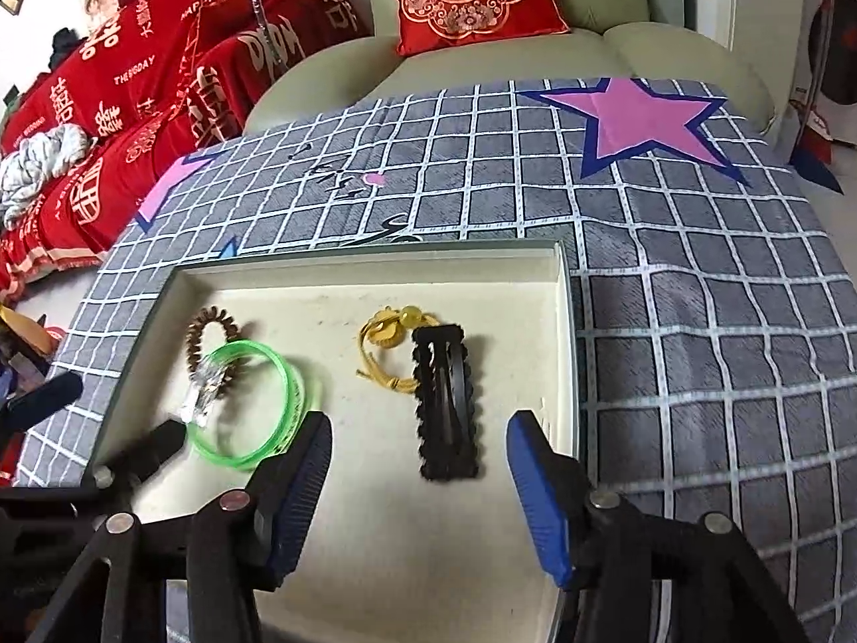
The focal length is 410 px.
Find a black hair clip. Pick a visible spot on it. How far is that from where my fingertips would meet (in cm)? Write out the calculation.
Where the fingertips would meet: pixel (420, 431), depth ≈ 12.9 cm
Black hair clip: pixel (446, 400), depth ≈ 19.9 cm
Forward = object depth - fingertip depth = 19.9 - 12.9 = 7.0 cm
Right of the fingertips ≈ 1.3 cm
Down from the fingertips ≈ 0.4 cm
Straight-line distance = sqrt(forward^2 + right^2 + down^2) = sqrt(7.0^2 + 1.3^2 + 0.4^2) = 7.1 cm
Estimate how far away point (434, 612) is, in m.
0.149
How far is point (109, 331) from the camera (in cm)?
32.6
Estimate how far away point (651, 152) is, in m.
0.283
